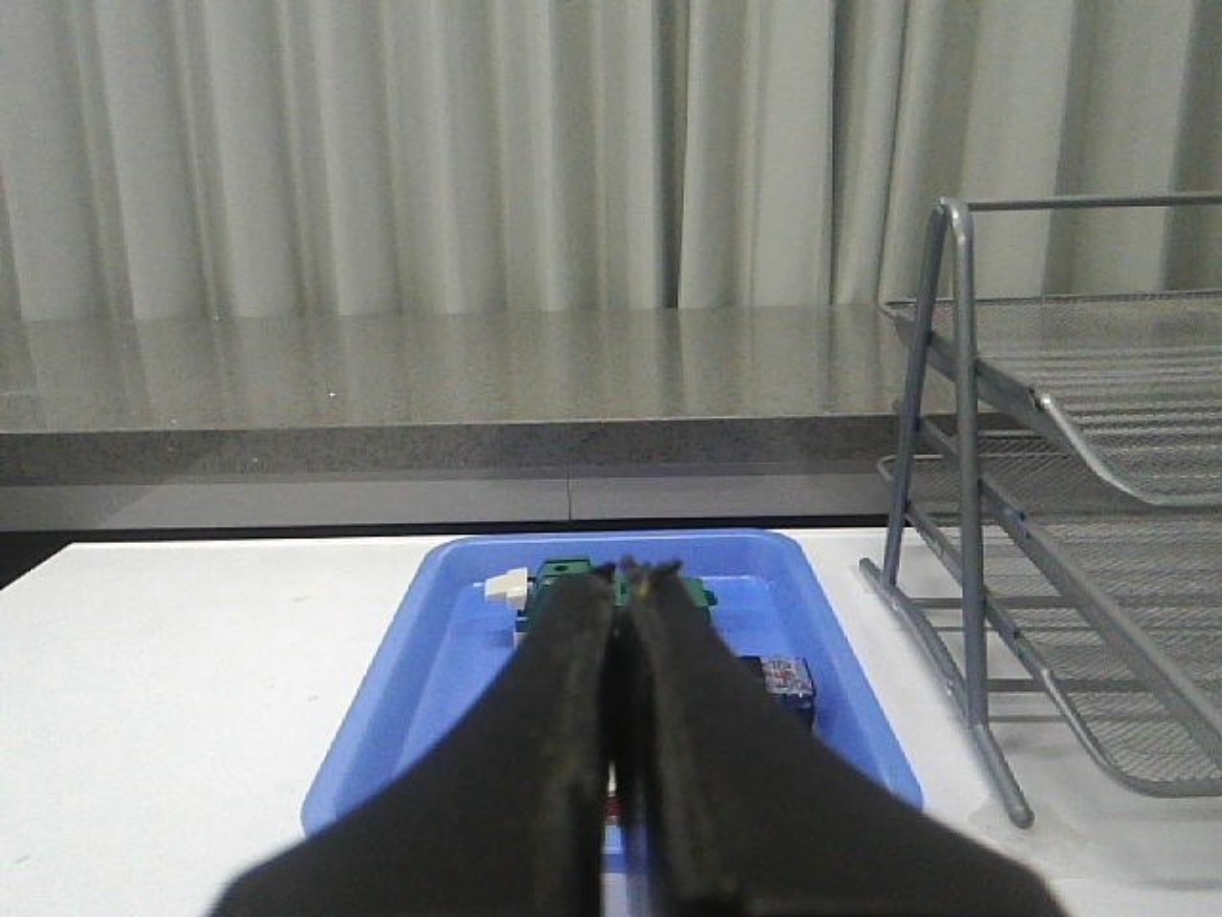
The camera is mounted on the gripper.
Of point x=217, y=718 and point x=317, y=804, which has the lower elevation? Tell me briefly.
It's point x=217, y=718.
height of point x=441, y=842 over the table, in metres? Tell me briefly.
It's 0.252 m up.
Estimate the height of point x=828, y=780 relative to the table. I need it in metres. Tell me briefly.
Its height is 0.251 m.
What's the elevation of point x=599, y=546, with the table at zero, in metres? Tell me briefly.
Its height is 0.023 m.
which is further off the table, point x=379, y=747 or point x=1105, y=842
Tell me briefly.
Point x=379, y=747 is higher.
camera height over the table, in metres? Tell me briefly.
The camera is at 0.295 m.
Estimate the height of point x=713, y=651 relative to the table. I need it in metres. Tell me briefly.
It's 0.247 m up.
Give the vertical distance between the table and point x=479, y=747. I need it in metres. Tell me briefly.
It's 0.250 m up.
